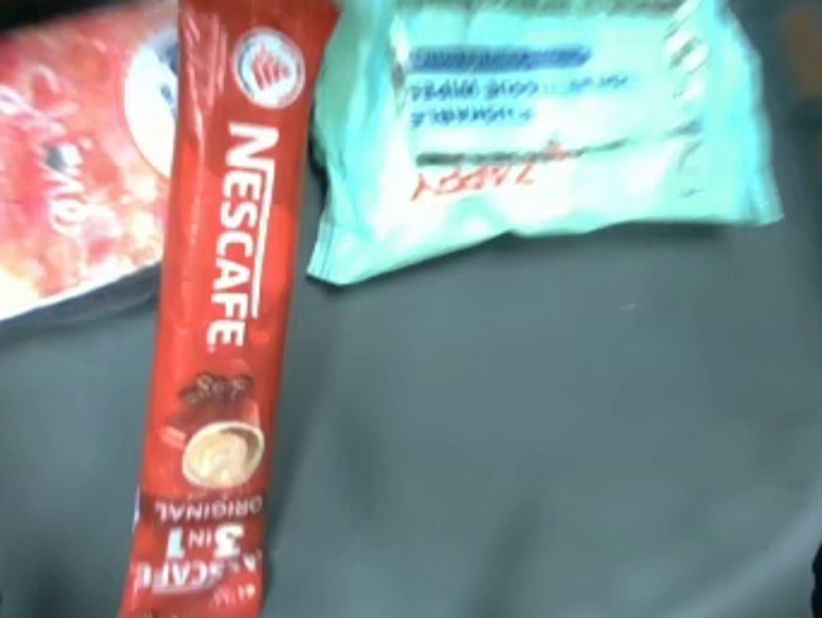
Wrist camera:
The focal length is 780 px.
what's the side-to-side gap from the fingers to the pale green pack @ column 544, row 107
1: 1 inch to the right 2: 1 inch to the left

1: 1 inch to the right

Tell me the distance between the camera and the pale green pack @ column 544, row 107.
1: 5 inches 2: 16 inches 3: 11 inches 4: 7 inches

4: 7 inches

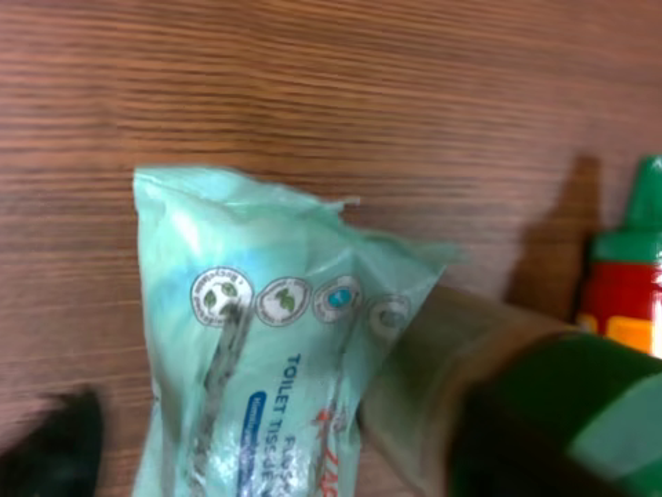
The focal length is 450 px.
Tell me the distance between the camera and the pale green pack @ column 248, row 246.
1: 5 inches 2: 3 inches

1: 5 inches

